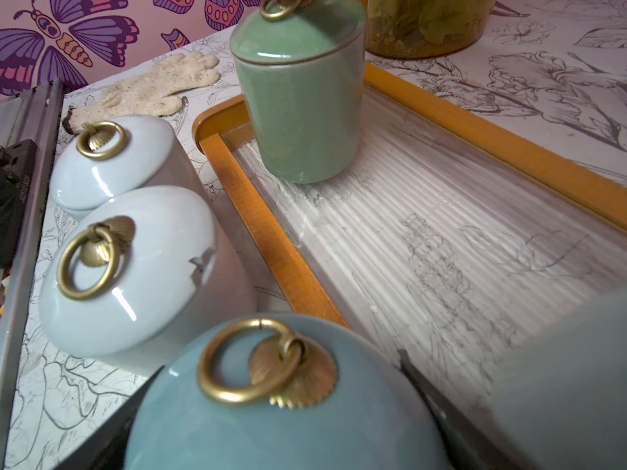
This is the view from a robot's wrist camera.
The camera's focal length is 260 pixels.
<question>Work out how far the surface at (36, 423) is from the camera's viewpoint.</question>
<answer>The depth is 5.5 in.</answer>
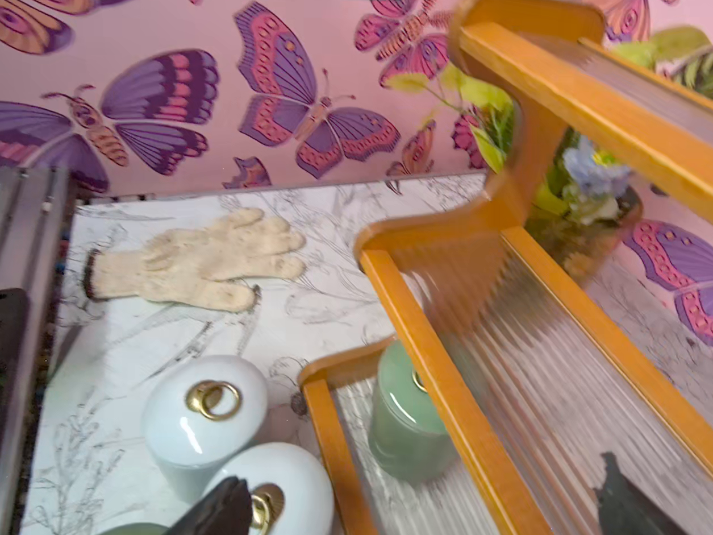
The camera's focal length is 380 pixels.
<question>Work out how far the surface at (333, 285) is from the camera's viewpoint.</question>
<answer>The depth is 18.6 in.</answer>
